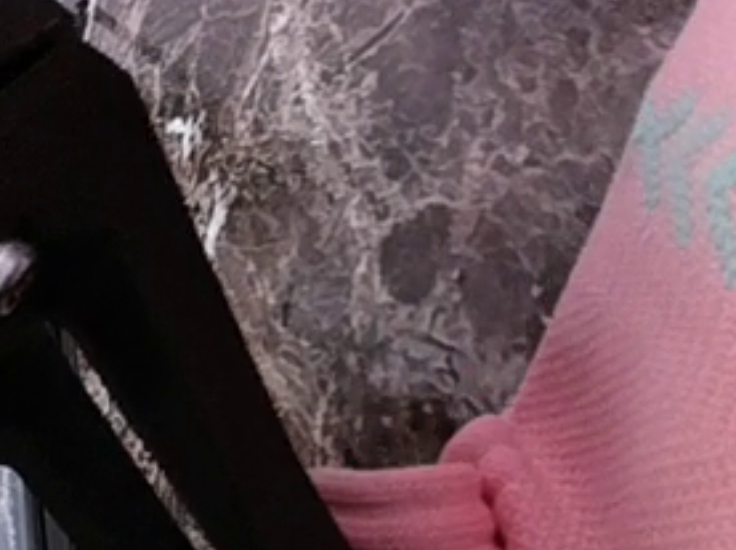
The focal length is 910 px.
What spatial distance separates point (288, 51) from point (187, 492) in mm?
131

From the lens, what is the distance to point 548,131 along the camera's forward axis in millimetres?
120

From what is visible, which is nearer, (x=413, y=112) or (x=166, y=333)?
(x=166, y=333)

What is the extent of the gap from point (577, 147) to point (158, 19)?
20.9 centimetres

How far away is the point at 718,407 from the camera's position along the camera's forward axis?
7.4cm

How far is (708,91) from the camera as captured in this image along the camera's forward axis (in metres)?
0.084

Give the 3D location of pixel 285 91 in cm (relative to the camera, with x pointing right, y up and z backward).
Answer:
(-1.7, 3.9, -18.9)

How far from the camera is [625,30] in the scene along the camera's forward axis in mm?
112

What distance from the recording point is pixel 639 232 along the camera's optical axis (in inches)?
3.49

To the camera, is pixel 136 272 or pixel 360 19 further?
pixel 360 19

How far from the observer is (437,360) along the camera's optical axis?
127mm

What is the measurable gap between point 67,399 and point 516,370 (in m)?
0.057

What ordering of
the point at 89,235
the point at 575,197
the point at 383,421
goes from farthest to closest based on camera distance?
the point at 383,421
the point at 575,197
the point at 89,235

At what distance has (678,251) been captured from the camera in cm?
8.3

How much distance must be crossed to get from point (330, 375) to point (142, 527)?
49mm

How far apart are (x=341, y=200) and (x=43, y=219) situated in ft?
0.286

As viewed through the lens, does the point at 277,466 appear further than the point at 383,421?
No

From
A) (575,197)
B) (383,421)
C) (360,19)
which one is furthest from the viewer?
(360,19)

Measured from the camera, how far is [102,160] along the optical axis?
0.081 meters

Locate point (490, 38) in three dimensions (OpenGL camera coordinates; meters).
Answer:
(0.018, 0.036, -0.136)

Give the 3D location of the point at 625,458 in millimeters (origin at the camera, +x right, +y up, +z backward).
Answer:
(25, -17, -83)

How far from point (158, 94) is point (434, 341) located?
165 millimetres

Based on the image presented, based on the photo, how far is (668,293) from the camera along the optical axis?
8.3 centimetres
